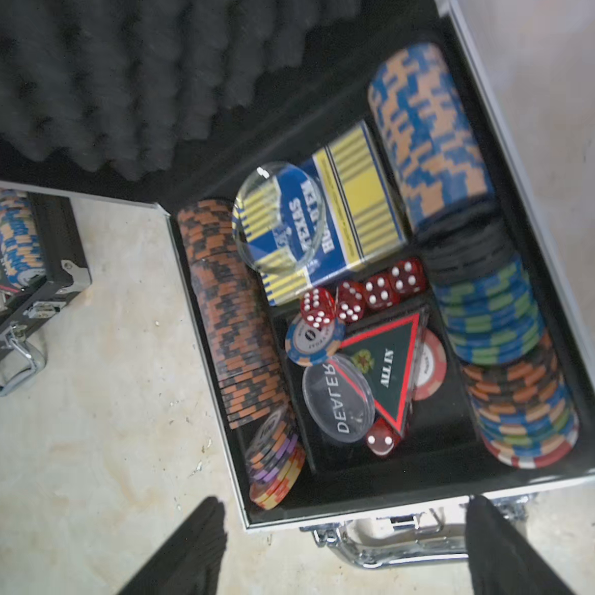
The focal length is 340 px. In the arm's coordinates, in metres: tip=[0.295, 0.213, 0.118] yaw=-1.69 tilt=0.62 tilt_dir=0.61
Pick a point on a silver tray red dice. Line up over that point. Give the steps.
Silver tray red dice: at (351, 304)
Where the gripper would land: (431, 399)
Offset right in the picture: about -0.040 m
Offset up in the picture: about 0.049 m
Picture right, in the arm's axes = (cos(yaw), sin(yaw)) = (cos(-1.69), sin(-1.69)) = (-0.119, -0.993)
Picture up, in the arm's axes = (-sin(yaw), cos(yaw)) = (0.993, -0.119)
Move = offset right * picture right + offset up * picture up = -0.040 * (-0.119, -0.993) + 0.049 * (0.993, -0.119) = (0.053, 0.034) m
Target = tip + move = (0.295, 0.213) + (0.053, 0.034) = (0.348, 0.247) m
Distance to move = sqrt(0.053^2 + 0.034^2) = 0.063 m
Lined up already (within 0.02 m)? 0.063 >= 0.02, so no
